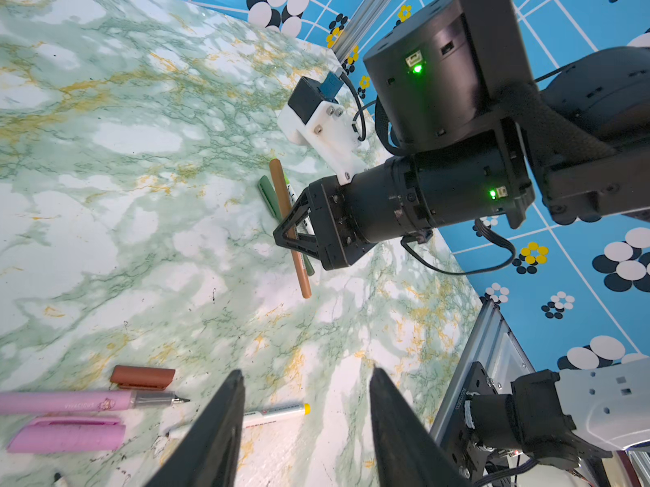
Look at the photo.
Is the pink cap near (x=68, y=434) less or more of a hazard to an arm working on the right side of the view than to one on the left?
less
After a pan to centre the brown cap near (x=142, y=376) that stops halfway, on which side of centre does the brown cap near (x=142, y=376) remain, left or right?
left
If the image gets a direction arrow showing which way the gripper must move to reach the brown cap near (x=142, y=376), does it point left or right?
left
